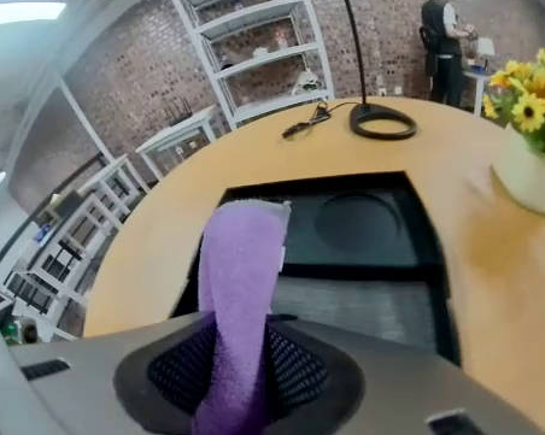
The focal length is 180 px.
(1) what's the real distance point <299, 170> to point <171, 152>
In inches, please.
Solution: 100.3
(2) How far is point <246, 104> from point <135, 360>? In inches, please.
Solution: 93.1
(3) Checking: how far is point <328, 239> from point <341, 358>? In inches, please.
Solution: 4.8
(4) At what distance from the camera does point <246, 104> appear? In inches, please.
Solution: 76.5
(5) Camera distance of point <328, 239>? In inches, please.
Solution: 6.7
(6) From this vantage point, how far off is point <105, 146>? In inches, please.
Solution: 82.0
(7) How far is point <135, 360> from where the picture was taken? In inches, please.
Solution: 1.5
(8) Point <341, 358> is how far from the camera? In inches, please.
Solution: 2.1
